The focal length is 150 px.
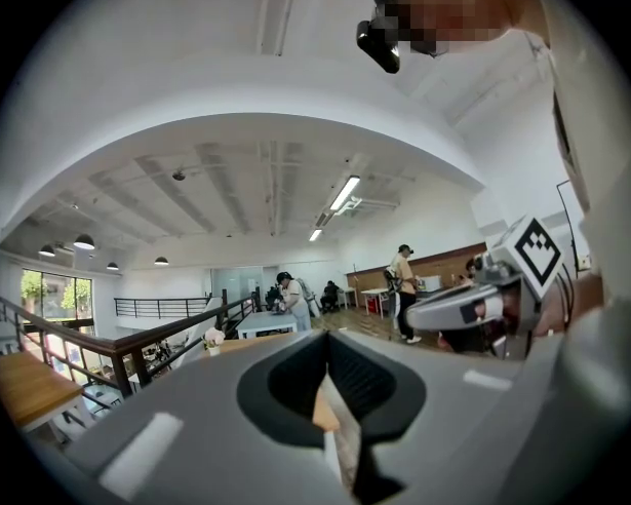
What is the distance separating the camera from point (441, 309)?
12.6 centimetres

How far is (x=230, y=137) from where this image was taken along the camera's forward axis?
790mm

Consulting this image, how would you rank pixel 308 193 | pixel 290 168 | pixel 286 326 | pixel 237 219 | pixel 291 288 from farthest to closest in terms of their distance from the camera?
pixel 237 219 → pixel 308 193 → pixel 290 168 → pixel 291 288 → pixel 286 326

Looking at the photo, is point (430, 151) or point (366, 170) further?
point (366, 170)

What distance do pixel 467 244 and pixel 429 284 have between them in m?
1.010

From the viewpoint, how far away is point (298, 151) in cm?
253.4

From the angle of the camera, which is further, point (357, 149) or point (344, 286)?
point (344, 286)

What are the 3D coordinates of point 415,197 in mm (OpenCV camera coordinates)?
(2211, -1242, 3001)

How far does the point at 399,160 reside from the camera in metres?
1.158

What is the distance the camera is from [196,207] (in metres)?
4.029

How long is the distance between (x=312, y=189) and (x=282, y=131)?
118.94 inches

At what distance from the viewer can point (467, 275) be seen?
205.0cm

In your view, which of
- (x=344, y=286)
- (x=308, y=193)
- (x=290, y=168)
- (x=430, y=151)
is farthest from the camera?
(x=344, y=286)

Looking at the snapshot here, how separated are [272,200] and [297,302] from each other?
2.616 meters

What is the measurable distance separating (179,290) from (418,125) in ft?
27.067

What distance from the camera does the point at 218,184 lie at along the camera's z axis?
3.072m

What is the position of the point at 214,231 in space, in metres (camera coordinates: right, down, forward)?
(-4.056, -0.854, 5.685)

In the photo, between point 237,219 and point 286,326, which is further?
point 237,219

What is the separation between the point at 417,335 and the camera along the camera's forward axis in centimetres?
240.5

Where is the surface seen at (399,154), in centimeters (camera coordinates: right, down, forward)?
(70.0, -83.4, 108.5)

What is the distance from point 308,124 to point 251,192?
3.420 m

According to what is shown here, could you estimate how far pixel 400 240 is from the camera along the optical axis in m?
3.605

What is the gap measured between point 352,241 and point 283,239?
9.301ft
